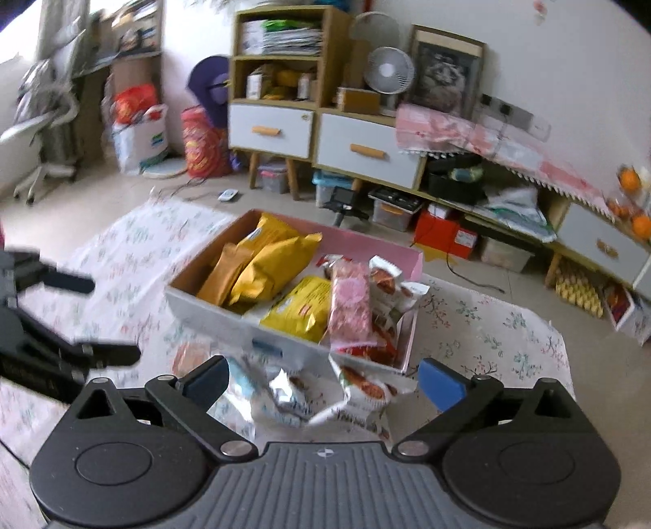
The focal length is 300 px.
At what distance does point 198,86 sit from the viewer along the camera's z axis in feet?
3.207

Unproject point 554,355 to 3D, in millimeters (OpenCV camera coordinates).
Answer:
(321, 94, 328)

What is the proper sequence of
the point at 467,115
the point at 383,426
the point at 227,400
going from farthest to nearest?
1. the point at 467,115
2. the point at 227,400
3. the point at 383,426

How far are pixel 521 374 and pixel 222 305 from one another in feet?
1.186

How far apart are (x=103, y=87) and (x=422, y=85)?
1.790 meters

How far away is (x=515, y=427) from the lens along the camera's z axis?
0.055m

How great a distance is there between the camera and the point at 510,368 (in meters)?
0.307

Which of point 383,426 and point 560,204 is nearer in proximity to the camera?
point 383,426

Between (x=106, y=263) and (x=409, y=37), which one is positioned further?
(x=409, y=37)

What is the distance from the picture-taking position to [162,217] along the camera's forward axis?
0.466 metres

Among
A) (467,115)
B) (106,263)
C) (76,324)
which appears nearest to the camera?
(76,324)

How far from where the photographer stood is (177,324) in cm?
30.8

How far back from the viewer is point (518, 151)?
77.7 centimetres

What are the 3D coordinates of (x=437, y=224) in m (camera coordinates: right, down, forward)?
(0.396, -0.227, 1.009)

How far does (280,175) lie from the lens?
118.1 cm

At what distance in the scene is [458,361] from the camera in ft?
1.020

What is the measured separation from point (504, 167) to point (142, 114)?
1.676 meters

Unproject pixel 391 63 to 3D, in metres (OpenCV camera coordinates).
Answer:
(0.224, -0.774, 0.815)

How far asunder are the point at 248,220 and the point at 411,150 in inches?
27.68

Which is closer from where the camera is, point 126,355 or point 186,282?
point 126,355

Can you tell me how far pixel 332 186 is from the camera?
1107 mm

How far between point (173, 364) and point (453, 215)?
1021 millimetres

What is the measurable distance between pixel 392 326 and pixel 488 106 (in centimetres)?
107.7
